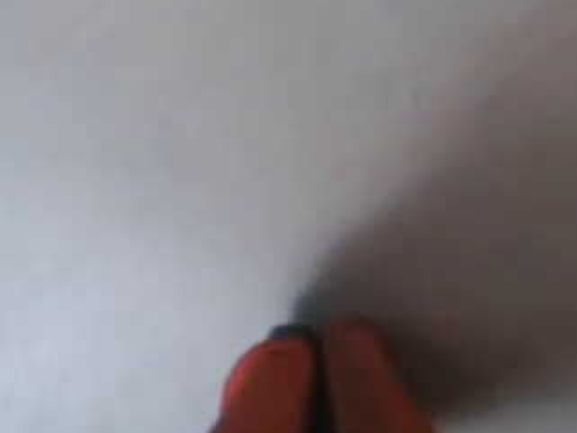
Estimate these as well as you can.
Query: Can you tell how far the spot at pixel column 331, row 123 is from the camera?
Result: 10.9 cm
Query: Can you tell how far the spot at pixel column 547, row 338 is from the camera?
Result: 11.5 cm
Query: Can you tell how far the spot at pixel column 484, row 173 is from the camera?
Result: 10.8 cm
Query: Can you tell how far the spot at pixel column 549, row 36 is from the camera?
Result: 10.2 cm
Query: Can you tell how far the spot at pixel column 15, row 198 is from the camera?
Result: 12.0 cm
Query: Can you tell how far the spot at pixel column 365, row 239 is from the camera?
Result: 11.4 cm
